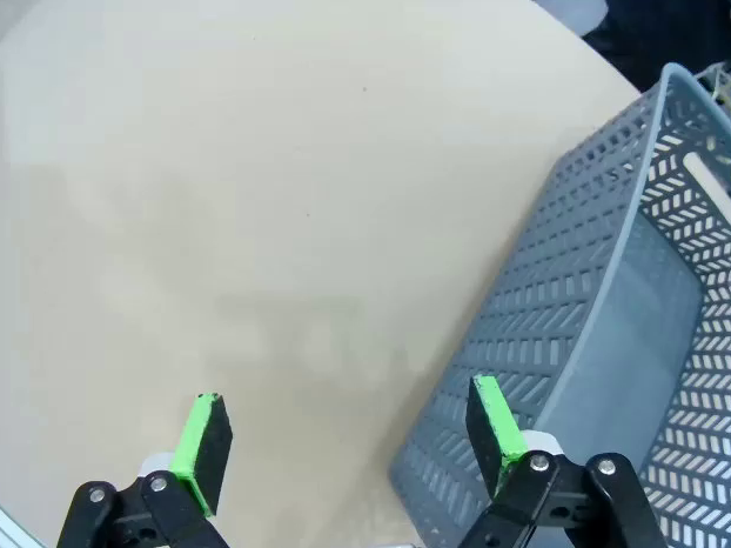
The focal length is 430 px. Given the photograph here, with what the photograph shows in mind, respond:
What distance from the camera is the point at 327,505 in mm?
229

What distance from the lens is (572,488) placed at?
84 millimetres

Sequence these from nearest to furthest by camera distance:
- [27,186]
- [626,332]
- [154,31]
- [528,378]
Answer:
[528,378] < [27,186] < [154,31] < [626,332]

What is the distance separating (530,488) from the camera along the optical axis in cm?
8.1

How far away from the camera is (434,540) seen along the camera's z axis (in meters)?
0.149

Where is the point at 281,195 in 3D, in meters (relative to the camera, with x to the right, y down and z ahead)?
(-0.050, -0.047, 0.250)

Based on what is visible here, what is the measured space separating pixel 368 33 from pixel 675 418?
0.391 m

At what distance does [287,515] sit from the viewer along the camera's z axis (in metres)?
0.223

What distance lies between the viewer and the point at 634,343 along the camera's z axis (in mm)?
284

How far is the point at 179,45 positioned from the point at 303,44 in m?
0.090

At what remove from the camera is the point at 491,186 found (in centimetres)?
27.9

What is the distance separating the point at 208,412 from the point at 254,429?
0.408 feet

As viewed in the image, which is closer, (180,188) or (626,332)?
(180,188)

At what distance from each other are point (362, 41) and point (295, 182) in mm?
122

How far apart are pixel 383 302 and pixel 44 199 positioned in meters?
0.234

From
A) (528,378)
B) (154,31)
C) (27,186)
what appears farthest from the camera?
(154,31)

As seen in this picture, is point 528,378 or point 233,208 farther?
point 233,208

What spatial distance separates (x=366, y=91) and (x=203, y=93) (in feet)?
0.357

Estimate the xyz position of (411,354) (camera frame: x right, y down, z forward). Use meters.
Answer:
(0.028, 0.048, 0.251)

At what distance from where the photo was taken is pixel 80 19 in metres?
0.239

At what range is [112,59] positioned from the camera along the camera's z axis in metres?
0.241

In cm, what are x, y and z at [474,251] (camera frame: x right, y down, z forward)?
(7.0, -1.5, 26.9)

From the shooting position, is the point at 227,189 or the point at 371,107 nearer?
the point at 227,189
